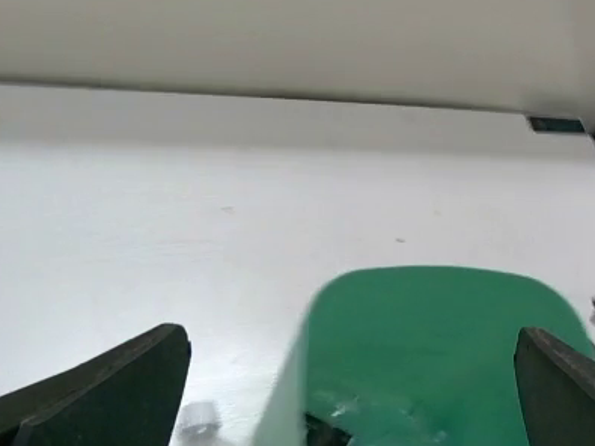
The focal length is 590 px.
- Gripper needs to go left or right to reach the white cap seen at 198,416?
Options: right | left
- left
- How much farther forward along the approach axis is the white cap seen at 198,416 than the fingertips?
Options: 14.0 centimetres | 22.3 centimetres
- 14.0 centimetres
